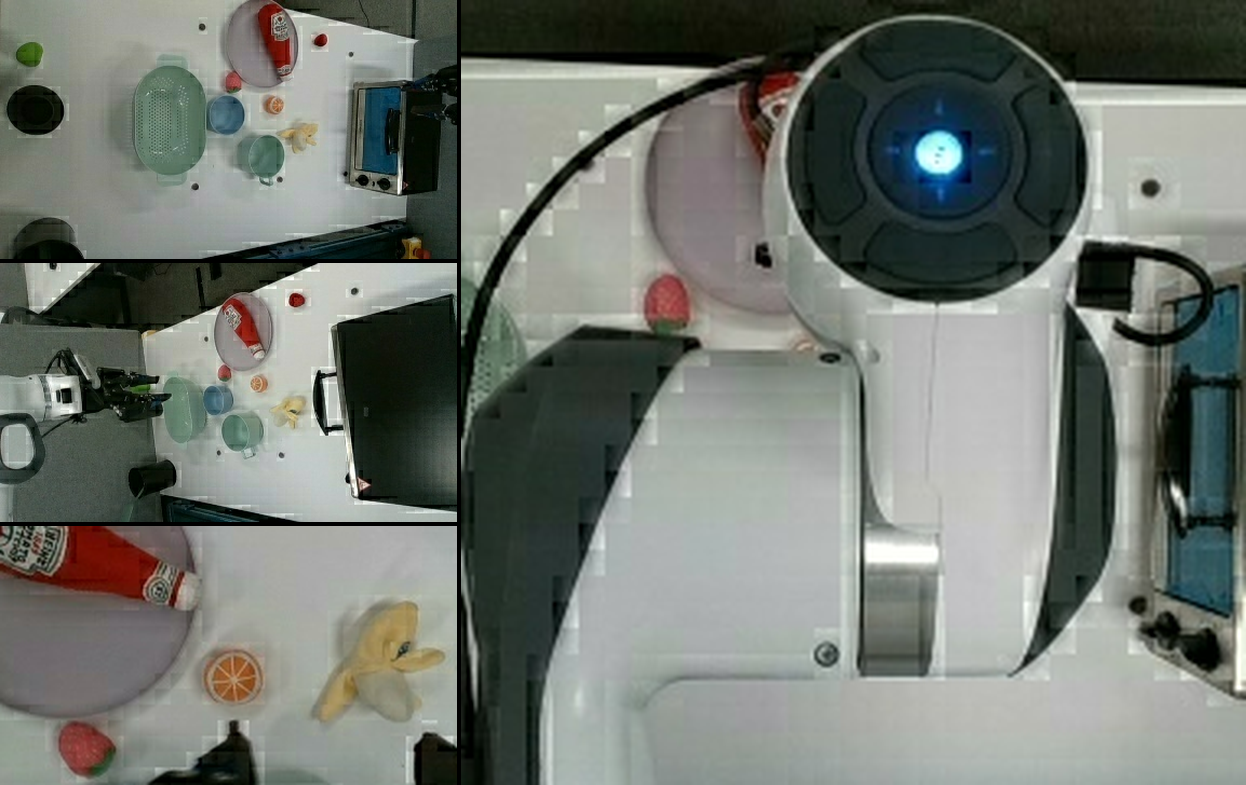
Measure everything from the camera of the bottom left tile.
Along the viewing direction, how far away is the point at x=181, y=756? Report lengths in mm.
563mm.
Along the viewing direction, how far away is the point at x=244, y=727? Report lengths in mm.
564mm.
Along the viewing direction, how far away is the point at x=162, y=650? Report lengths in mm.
568mm.
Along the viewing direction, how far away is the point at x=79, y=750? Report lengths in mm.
552mm.
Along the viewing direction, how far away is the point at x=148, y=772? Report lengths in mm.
562mm.
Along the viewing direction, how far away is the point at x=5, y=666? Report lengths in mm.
560mm.
